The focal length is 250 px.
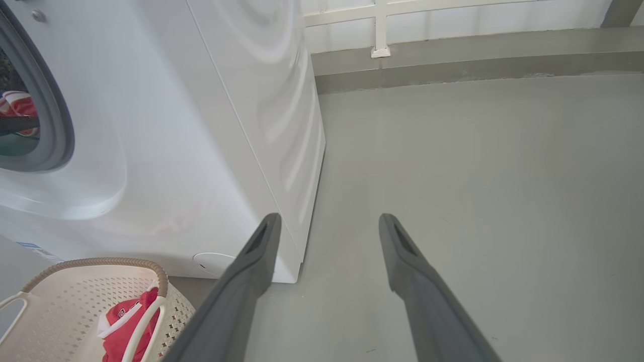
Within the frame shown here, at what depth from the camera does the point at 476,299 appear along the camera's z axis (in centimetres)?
35.8

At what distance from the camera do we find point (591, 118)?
57.6 cm

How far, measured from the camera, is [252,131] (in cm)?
26.9

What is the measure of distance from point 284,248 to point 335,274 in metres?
0.123

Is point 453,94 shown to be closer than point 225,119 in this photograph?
No

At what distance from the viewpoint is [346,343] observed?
0.350 metres

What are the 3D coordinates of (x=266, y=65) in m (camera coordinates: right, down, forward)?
(-0.068, -0.143, 0.308)

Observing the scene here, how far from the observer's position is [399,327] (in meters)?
0.351

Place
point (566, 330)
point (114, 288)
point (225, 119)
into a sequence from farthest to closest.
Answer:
point (114, 288) > point (566, 330) > point (225, 119)

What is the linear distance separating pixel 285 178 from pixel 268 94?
0.119m

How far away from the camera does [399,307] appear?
0.371 meters

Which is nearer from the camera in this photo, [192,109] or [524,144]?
[192,109]

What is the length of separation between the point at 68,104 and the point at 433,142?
66.3 centimetres

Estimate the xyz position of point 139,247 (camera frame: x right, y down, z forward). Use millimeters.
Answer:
(-284, 106, 378)

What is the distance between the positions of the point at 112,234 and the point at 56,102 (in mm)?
221

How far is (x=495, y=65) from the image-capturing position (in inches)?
29.86

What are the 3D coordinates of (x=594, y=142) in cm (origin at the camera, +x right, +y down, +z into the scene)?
(61.5, -8.3, 52.4)

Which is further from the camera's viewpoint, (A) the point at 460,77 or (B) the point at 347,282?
(A) the point at 460,77

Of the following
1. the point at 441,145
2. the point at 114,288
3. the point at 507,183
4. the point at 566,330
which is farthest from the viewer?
the point at 441,145

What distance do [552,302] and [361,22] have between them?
2.981 feet

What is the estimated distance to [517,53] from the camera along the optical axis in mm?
754

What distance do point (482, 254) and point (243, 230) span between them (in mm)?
382

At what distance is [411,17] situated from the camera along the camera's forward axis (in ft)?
2.867
